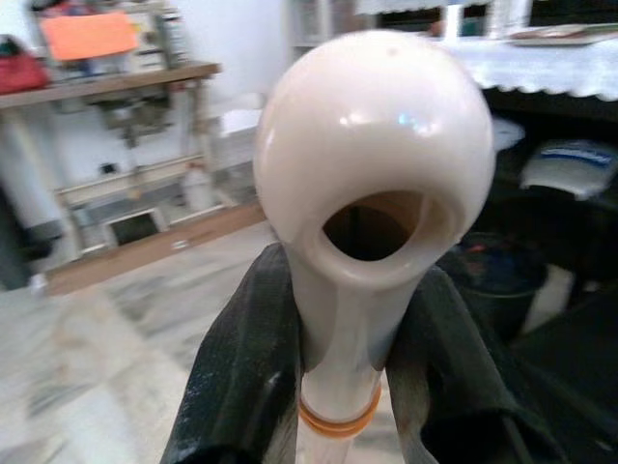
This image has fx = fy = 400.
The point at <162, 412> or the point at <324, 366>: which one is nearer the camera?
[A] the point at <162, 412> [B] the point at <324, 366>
B
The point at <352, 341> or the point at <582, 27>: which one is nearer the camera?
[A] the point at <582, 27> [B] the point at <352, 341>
B
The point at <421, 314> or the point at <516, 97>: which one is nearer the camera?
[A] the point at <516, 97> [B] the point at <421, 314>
B
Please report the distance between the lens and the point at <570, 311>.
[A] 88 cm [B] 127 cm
A
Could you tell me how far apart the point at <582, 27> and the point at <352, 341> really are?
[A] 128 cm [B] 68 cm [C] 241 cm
A
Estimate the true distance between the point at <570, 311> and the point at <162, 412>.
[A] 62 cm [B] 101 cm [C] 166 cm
B
